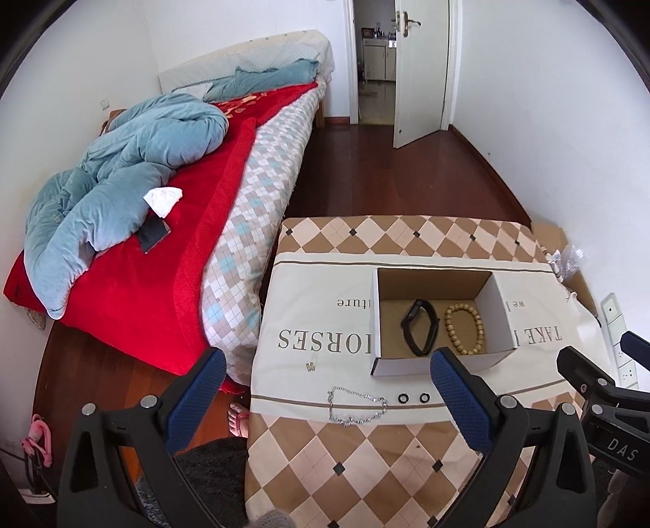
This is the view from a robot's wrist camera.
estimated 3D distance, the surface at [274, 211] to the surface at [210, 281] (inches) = 9
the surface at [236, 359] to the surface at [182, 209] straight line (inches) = 13
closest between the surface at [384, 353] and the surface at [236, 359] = surface at [384, 353]
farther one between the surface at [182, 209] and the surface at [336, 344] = surface at [182, 209]
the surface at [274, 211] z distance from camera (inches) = 21
